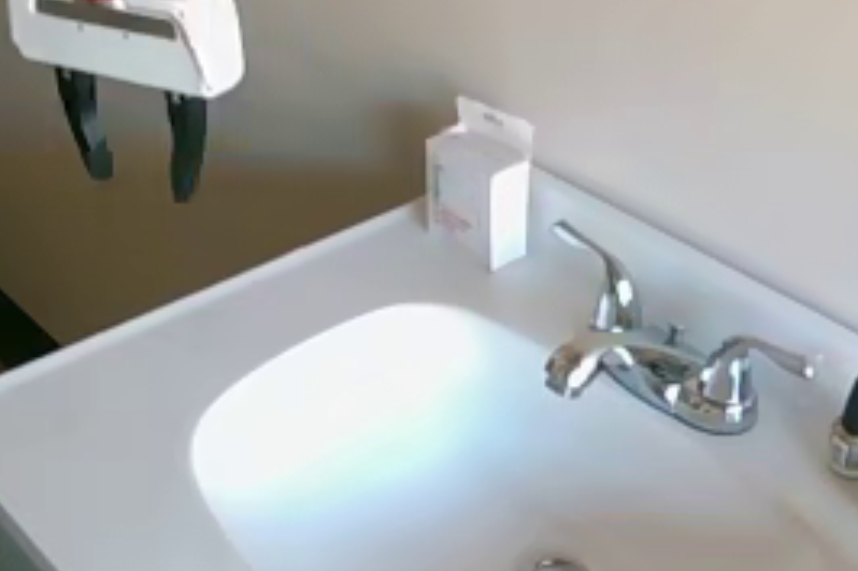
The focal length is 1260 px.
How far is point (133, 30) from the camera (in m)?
0.90
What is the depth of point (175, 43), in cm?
88.2
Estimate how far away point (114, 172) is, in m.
1.01
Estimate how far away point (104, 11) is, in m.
0.91
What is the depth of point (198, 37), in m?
0.87
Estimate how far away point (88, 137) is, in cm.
98.3
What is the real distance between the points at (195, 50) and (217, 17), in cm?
2.9
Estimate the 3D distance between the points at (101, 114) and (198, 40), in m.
0.16
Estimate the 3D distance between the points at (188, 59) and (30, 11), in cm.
15.7
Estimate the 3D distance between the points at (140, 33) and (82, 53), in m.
0.07
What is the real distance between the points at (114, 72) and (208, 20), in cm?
10.2
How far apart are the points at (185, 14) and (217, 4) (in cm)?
3.0
